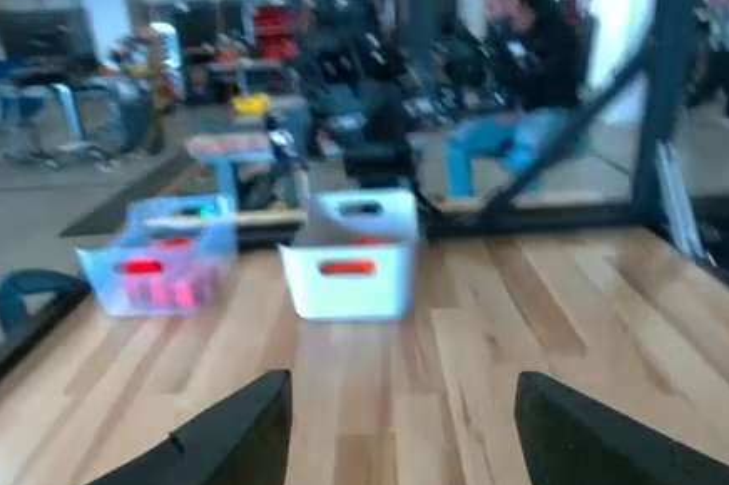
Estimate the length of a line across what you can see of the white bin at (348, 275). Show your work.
Actual size ≈ 13.0 cm
Opposite edges: (281, 255), (415, 255)
Apparent size = 415 - 281 = 134 px
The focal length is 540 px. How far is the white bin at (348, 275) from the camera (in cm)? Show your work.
Depth = focal length × actual size / apparent size = 540 × 13.0 / 134 = 52.4 cm
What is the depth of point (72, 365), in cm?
51.0
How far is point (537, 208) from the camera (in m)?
0.778
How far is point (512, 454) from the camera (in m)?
0.363
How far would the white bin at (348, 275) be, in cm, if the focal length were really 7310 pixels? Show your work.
Depth = focal length × actual size / apparent size = 7310 × 13.0 / 134 = 709.2 cm
